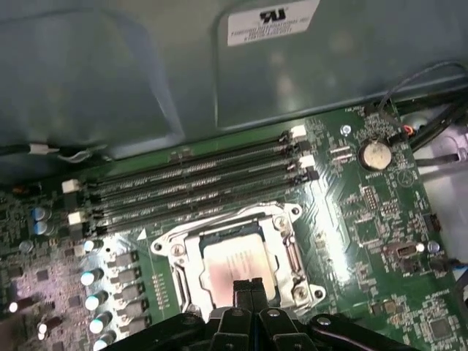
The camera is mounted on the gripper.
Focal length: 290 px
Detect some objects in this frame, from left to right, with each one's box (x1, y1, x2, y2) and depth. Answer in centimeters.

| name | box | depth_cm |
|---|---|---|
| green motherboard | [0, 107, 468, 351] | 19.9 |
| cylindrical capacitor | [9, 297, 34, 313] | 17.1 |
| cylindrical capacitor | [31, 207, 51, 222] | 18.0 |
| cylindrical capacitor | [33, 221, 54, 235] | 17.9 |
| cylindrical capacitor | [37, 316, 61, 334] | 16.8 |
| cylindrical capacitor | [80, 268, 103, 286] | 17.6 |
| cylindrical capacitor | [83, 239, 103, 252] | 18.0 |
| cylindrical capacitor | [85, 290, 108, 311] | 17.4 |
| cylindrical capacitor | [89, 312, 113, 334] | 17.3 |
| black RAM slot | [94, 154, 287, 202] | 19.5 |
| black RAM slot | [97, 137, 289, 186] | 20.0 |
| black RAM slot | [97, 178, 309, 235] | 19.6 |
| black RAM slot | [100, 165, 288, 217] | 19.6 |
| silver CPU processor | [151, 203, 325, 320] | 18.2 |
| black cable | [377, 61, 468, 129] | 20.1 |
| black cable | [410, 97, 468, 152] | 21.9 |
| black cable | [415, 154, 460, 167] | 22.5 |
| cylindrical capacitor | [426, 241, 441, 254] | 19.8 |

